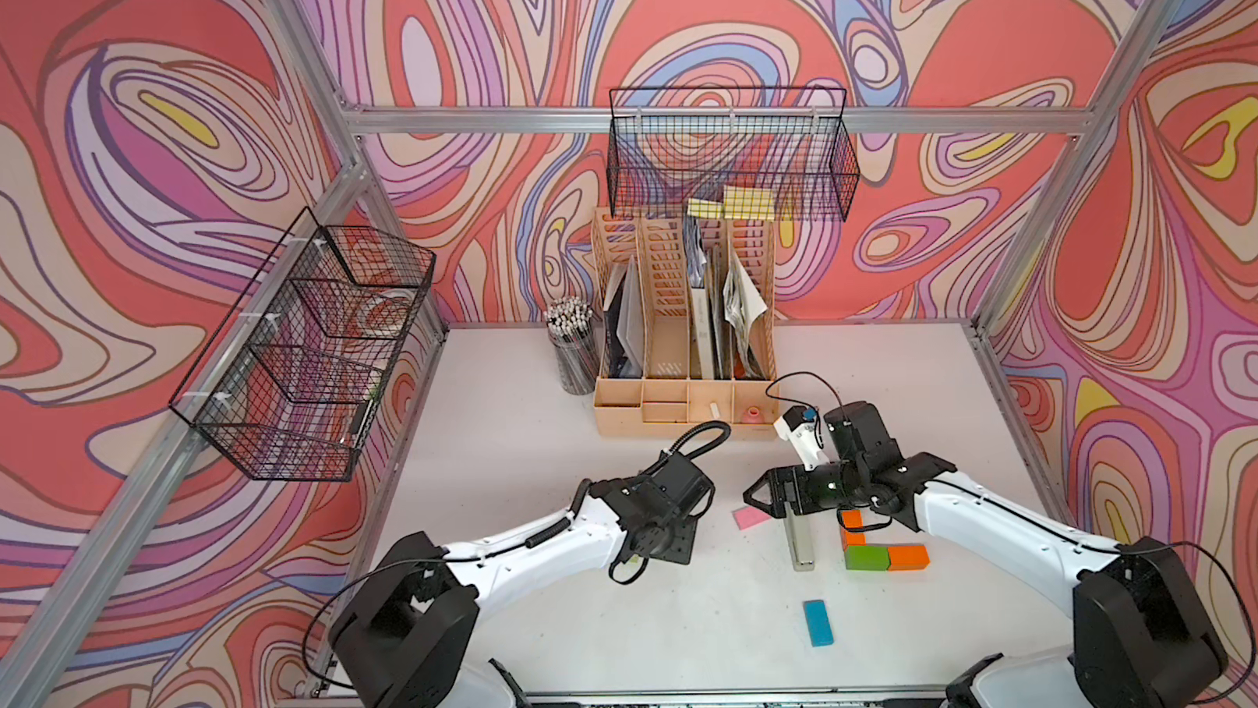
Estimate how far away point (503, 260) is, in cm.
114.1
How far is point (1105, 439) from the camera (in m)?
0.909
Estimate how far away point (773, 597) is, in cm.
87.4
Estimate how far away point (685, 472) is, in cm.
67.4
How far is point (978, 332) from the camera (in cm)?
126.3
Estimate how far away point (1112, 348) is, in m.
0.889
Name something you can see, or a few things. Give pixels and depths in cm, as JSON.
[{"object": "dark green block near organizer", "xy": [865, 557], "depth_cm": 91.3}, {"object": "black white stapler", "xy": [800, 532], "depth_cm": 89.8}, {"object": "teal block", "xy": [819, 628], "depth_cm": 83.2}, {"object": "yellow sticky note block", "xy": [737, 205], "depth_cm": 84.4}, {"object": "beige desk organizer", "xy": [690, 302], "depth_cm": 88.0}, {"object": "clear cup of pencils", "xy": [574, 328], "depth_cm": 97.7}]
